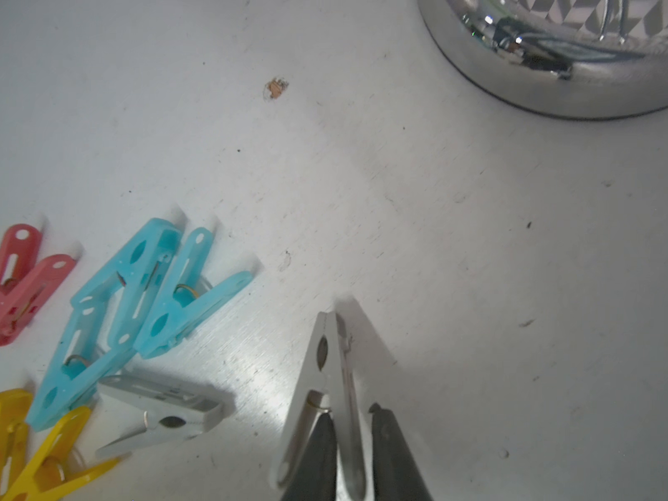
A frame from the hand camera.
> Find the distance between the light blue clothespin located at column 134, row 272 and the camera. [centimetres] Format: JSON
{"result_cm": 13.2}
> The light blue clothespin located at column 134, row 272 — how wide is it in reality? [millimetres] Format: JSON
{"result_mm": 34}
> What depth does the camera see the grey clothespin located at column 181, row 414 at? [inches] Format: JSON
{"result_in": 4.7}
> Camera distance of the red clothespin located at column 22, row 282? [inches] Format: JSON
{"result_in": 5.5}
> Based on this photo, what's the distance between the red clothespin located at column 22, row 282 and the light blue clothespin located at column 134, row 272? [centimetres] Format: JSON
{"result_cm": 6.1}
